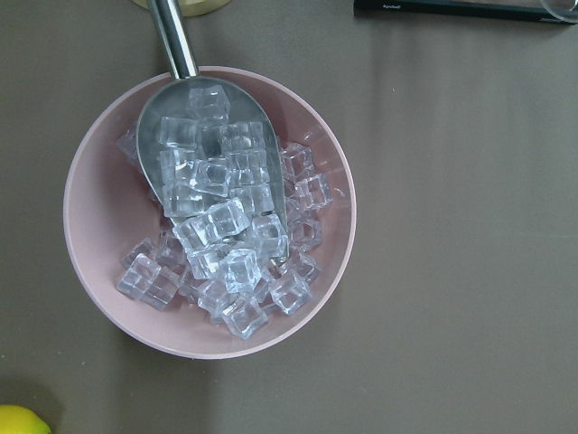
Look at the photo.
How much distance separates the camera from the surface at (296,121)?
Approximately 0.315m.

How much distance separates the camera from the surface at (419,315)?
Approximately 0.384m.

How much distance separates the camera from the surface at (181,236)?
Approximately 0.297m.

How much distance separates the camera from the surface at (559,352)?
Approximately 0.385m.

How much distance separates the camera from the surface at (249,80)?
Approximately 0.290m.

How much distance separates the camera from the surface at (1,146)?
Approximately 0.380m.

